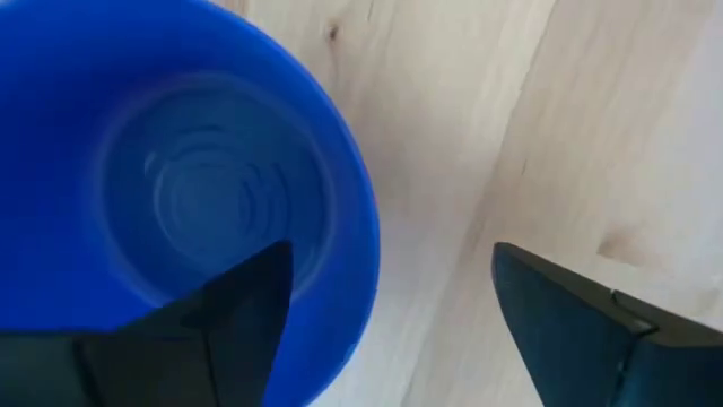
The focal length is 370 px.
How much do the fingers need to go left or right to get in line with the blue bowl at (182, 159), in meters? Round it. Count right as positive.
-0.09

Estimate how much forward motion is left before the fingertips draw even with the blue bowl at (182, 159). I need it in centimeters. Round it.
5

